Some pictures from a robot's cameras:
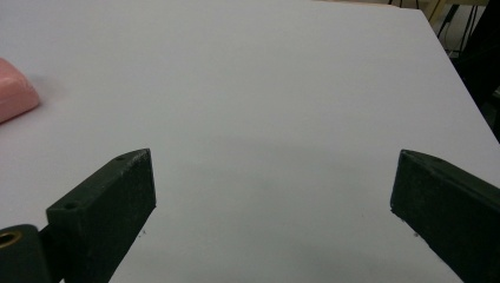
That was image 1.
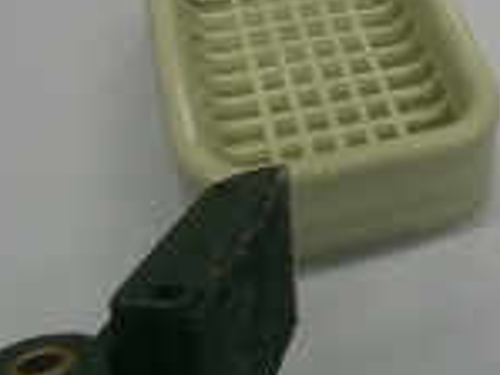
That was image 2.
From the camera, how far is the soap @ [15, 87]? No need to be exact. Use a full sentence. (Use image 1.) The distance between the lens and the soap @ [15, 87] is 18 centimeters.
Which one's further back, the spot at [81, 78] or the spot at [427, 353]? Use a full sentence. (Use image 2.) Between the spot at [81, 78] and the spot at [427, 353], the one lying at greater depth is the spot at [81, 78].
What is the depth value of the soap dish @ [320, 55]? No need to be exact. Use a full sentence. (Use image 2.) The z-distance from the camera to the soap dish @ [320, 55] is 23 centimeters.
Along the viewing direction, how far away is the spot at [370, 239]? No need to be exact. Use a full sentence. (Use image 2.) The spot at [370, 239] lies at roughly 19 centimeters from the camera.
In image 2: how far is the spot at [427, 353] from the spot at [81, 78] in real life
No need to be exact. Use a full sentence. The Euclidean distance from the spot at [81, 78] to the spot at [427, 353] measures 14 centimeters.
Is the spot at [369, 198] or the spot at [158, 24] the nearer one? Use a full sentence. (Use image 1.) Between the spot at [369, 198] and the spot at [158, 24], the one closer to the camera is the spot at [369, 198].
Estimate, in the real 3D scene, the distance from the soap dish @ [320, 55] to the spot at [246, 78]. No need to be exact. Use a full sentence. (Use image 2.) The soap dish @ [320, 55] and the spot at [246, 78] sit about 3 centimeters from each other.
